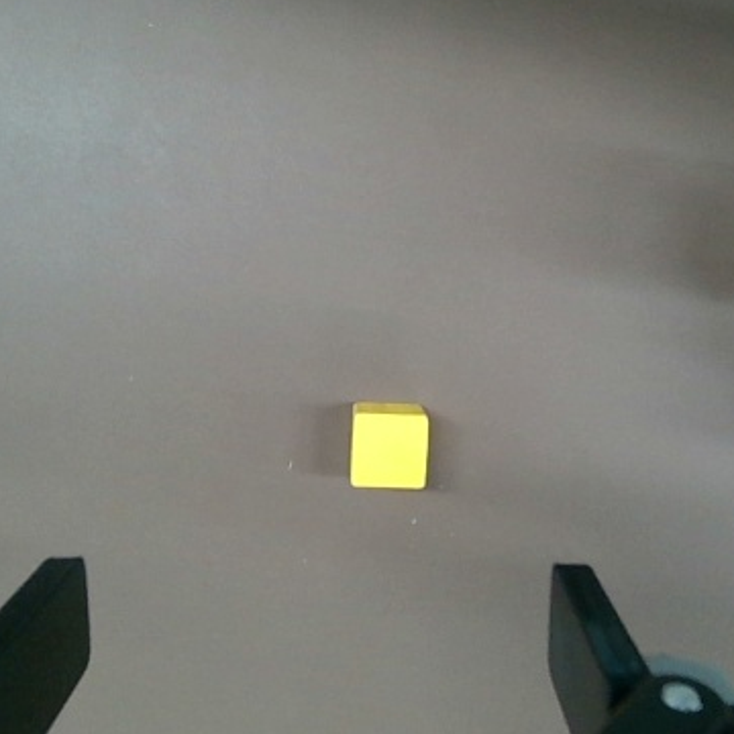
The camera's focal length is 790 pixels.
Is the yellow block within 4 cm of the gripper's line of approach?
no
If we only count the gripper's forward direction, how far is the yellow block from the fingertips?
about 35.4 cm
